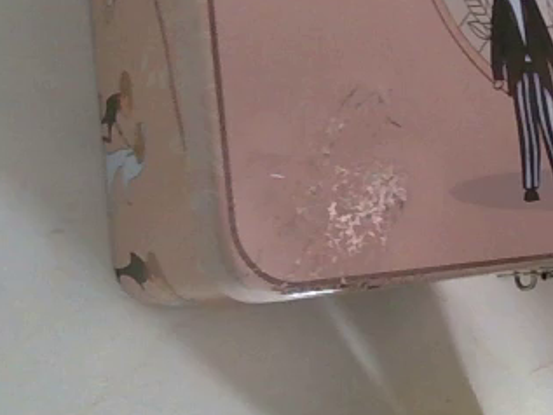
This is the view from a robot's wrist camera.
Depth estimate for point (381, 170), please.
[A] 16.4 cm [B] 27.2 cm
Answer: [A] 16.4 cm
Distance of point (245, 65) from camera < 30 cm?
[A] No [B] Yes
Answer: [B] Yes
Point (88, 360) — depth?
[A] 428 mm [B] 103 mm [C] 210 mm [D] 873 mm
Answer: [C] 210 mm
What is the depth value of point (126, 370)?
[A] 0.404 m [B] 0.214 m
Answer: [B] 0.214 m
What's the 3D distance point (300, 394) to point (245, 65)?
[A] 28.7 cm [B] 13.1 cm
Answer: [B] 13.1 cm
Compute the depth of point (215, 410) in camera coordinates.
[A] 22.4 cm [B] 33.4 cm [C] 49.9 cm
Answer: [A] 22.4 cm
